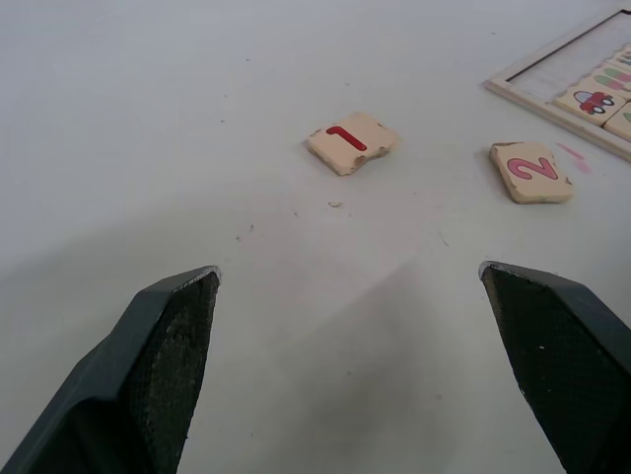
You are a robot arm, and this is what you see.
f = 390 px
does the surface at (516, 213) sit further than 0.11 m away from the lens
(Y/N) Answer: Y
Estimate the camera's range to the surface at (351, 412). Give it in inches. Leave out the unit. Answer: 4.2
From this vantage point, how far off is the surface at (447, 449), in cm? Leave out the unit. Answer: 10.0
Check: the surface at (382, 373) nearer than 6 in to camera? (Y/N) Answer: Y
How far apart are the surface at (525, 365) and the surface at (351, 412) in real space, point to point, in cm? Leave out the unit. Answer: 4.8
